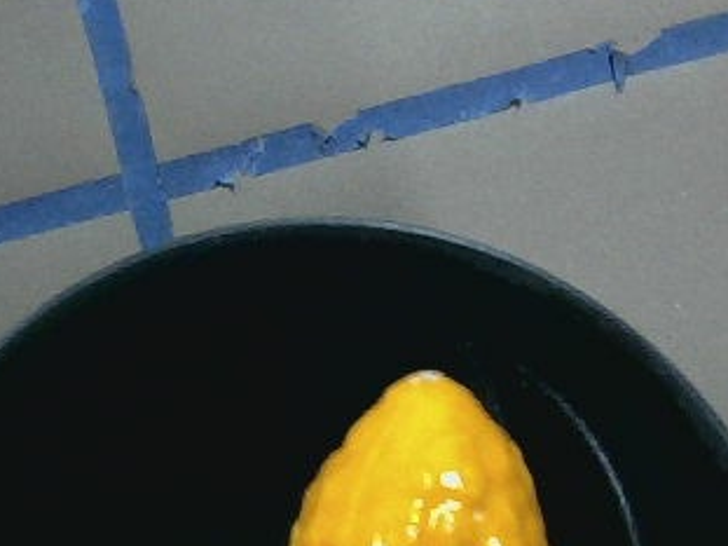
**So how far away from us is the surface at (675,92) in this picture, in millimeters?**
284 mm

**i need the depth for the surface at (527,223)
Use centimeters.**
28.3 cm

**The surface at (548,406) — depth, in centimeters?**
27.3 cm

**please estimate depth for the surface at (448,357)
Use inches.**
10.8 in

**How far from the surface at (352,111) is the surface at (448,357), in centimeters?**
6.9 cm

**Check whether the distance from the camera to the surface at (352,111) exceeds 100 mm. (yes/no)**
yes

